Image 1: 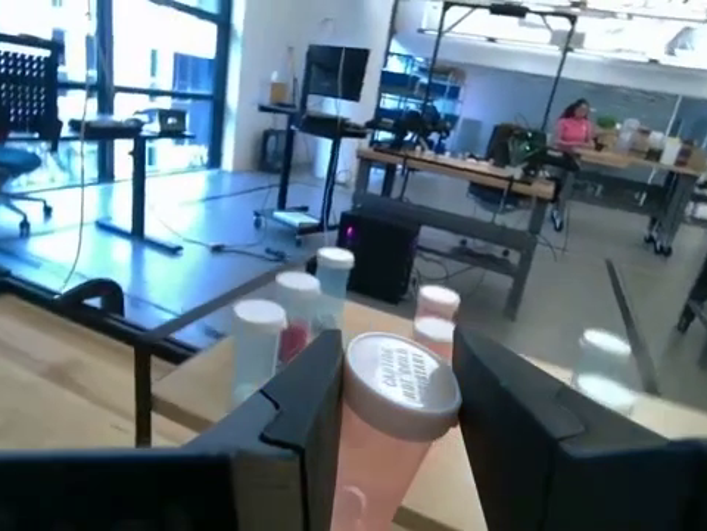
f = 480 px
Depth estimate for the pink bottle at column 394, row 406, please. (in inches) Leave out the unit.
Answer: 3.5
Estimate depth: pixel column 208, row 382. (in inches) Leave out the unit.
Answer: 11.2
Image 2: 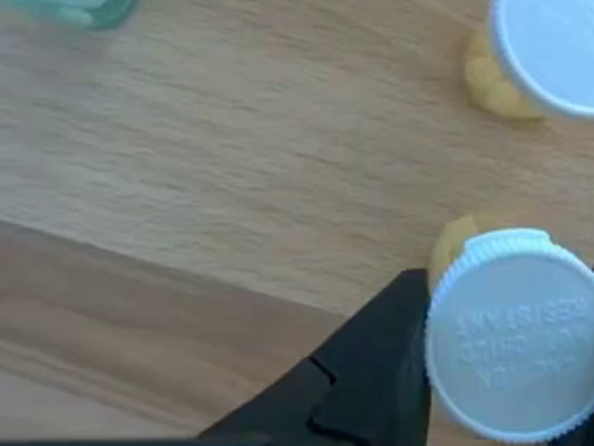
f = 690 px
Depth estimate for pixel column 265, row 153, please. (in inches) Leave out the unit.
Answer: 5.9
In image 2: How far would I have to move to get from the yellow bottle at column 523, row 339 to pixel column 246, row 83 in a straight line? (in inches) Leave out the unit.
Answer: 3.4
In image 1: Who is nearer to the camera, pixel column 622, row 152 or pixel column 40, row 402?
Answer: pixel column 40, row 402
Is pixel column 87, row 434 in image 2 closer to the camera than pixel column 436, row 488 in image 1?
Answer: nope
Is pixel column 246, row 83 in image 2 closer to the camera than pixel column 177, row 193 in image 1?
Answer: yep
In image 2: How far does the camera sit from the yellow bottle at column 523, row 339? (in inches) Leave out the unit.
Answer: 3.4
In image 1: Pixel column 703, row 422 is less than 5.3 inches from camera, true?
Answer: nope
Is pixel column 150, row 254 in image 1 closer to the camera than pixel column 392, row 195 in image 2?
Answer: nope
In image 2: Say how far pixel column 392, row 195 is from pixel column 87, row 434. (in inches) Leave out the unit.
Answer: 8.9
